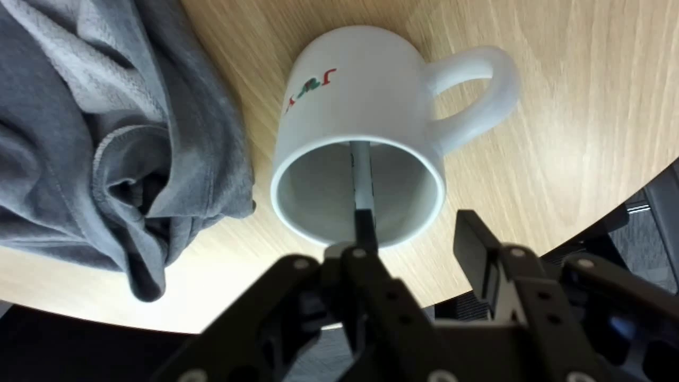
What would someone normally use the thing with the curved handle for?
It's normally used for drinking hot drinks such as coffee or tea.
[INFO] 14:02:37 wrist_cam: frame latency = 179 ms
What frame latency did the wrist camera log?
The logged frame latency was 179 ms.
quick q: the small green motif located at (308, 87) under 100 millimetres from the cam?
no
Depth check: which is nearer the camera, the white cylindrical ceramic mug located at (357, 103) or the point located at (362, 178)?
the white cylindrical ceramic mug
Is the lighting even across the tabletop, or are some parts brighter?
It's uneven, with the table looking much brighter toward its lower left edge.
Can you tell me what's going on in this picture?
A black gripper reaches over a light wooden table with a curved edge, where a white mug with a small red and green print sits near a crumpled grey cloth.
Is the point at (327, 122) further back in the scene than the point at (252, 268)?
no
